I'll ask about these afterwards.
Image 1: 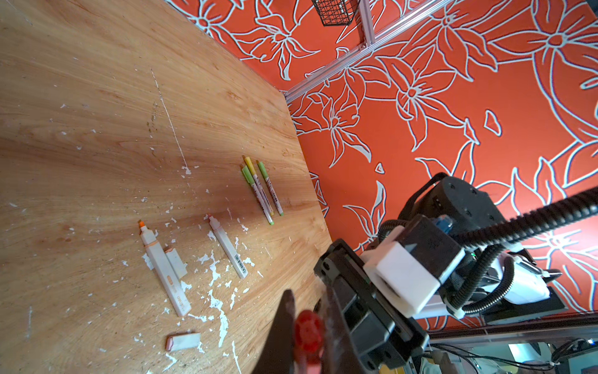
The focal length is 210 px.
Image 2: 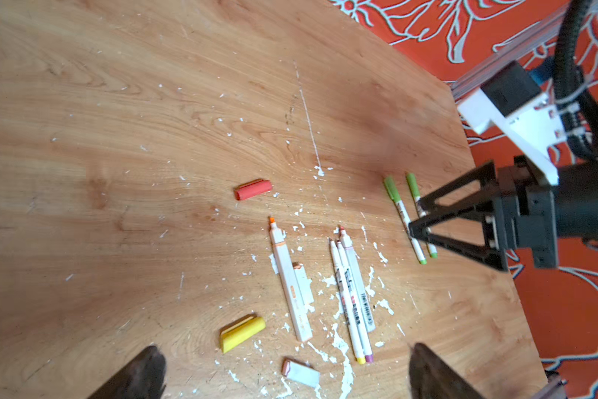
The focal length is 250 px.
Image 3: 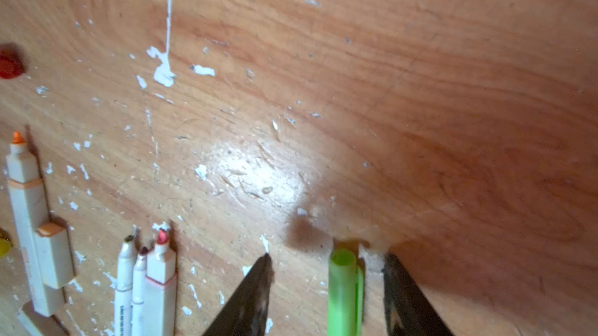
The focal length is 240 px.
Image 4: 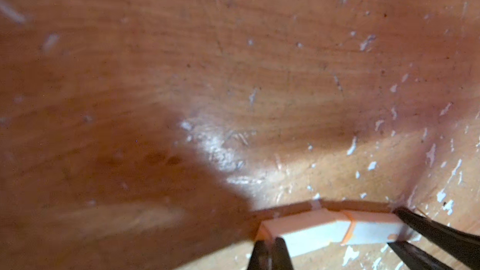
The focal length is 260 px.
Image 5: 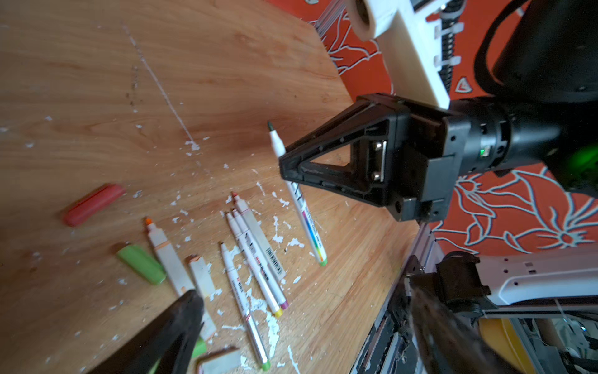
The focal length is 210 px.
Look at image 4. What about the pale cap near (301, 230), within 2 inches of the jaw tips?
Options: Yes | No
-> Yes
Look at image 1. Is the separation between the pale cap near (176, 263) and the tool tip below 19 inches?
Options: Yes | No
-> Yes
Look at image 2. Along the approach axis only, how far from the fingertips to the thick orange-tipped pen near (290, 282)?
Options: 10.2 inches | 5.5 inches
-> 5.5 inches
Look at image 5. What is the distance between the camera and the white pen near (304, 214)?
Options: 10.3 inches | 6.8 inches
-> 6.8 inches
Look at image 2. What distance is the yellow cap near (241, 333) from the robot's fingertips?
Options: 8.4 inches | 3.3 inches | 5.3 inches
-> 5.3 inches
